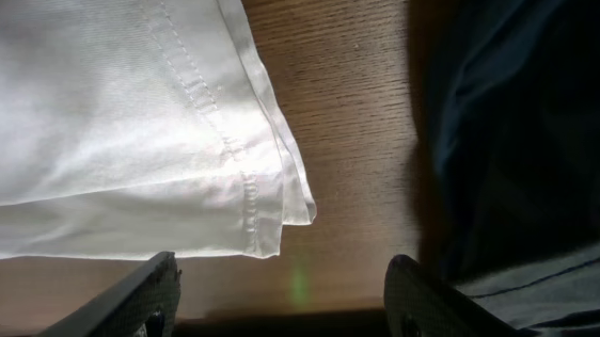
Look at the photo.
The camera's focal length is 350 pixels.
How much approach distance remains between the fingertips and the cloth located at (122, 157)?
About 65 mm
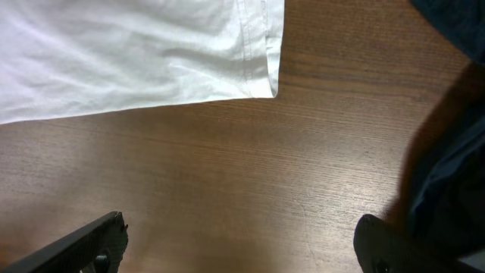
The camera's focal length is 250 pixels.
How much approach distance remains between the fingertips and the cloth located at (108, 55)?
About 170 mm
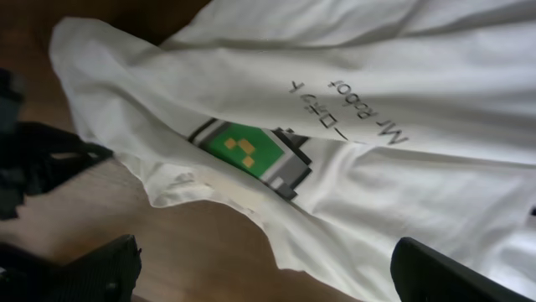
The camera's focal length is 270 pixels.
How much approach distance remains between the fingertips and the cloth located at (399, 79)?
About 163 mm
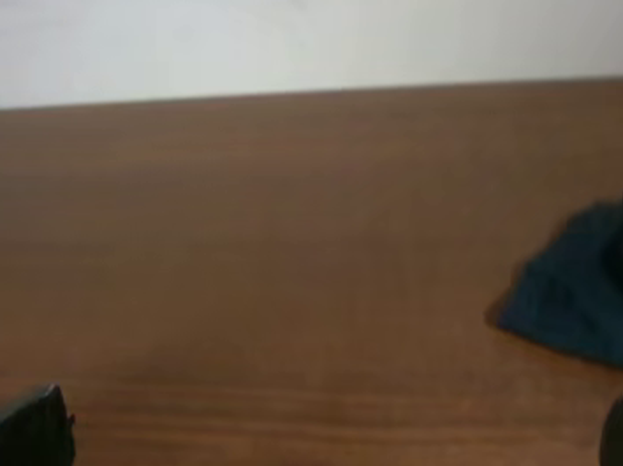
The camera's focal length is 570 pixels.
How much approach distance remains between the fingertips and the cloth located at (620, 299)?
About 197 mm
